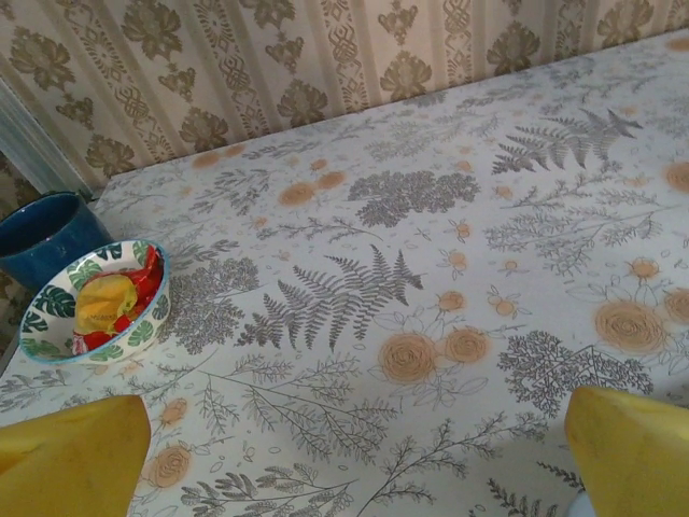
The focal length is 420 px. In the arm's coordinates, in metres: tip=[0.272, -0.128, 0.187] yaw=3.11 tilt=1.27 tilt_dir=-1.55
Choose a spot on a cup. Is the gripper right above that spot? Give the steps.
Cup: at (37, 248)
Going straight down, the gripper lands: below the image
Offset right in the image ≈ -0.284 m
Offset up in the image ≈ 0.214 m
Image right, in the arm's axes = (cos(yaw), sin(yaw)) = (cos(3.11), sin(3.11)) = (-1.000, 0.032)
Image up, in the arm's axes = (-sin(yaw), cos(yaw)) = (-0.032, -1.000)
Move = offset right × image right + offset up × image up = -0.284 × (-1.000, 0.032) + 0.214 × (-0.032, -1.000) = (0.277, -0.223) m
Target = tip + move = (0.272, -0.128) + (0.277, -0.223) = (0.549, -0.351) m
Distance to move = √(0.277² + (-0.223)²) = 0.356 m
Lined up (within 0.02 m)? 0.356 ≥ 0.02, so no
